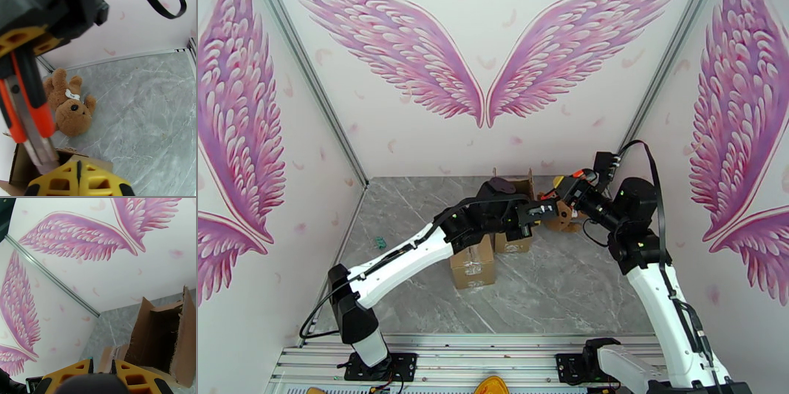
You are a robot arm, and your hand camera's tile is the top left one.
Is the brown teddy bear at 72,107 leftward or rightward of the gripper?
Left.
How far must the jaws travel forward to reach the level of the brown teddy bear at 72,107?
29.2 centimetres.
